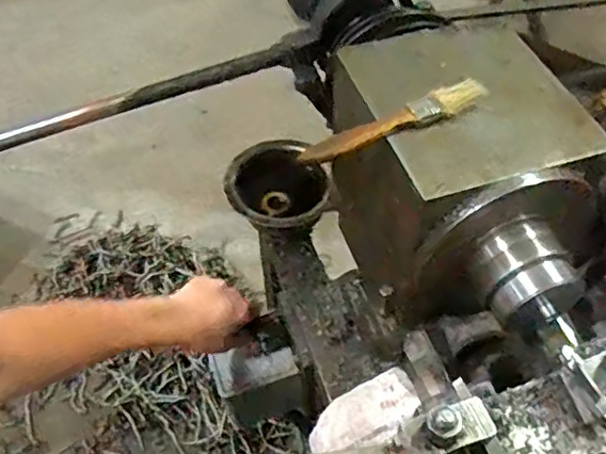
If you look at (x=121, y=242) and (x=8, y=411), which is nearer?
(x=8, y=411)

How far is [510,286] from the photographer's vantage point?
43.4cm

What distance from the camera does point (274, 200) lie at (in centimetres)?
75.9

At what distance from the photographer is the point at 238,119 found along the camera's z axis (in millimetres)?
1944

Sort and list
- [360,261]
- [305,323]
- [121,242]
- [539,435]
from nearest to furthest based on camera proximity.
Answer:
1. [539,435]
2. [360,261]
3. [305,323]
4. [121,242]

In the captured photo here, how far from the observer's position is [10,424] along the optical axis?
4.415 ft

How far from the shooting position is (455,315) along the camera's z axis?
0.552m

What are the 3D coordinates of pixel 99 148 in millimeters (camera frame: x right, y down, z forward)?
(-629, -243, 1970)

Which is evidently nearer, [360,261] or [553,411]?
[553,411]

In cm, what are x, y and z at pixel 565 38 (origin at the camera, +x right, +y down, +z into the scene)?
(100.9, -72.3, 232.9)

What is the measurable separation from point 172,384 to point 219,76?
93.1cm

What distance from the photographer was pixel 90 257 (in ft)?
5.044

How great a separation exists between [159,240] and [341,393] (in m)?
0.942

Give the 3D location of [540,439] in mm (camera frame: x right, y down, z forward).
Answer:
(159, 143, 408)

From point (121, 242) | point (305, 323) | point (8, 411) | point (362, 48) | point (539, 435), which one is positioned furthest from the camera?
point (121, 242)

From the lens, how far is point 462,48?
1.681 feet

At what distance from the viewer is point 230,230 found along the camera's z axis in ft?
5.624

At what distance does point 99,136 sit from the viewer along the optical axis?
1.925 m

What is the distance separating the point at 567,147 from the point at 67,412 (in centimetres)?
125.9

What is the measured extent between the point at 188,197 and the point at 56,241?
372mm

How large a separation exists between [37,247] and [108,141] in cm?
42.6

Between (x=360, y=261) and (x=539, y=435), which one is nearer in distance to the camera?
(x=539, y=435)

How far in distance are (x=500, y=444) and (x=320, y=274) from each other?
372 mm
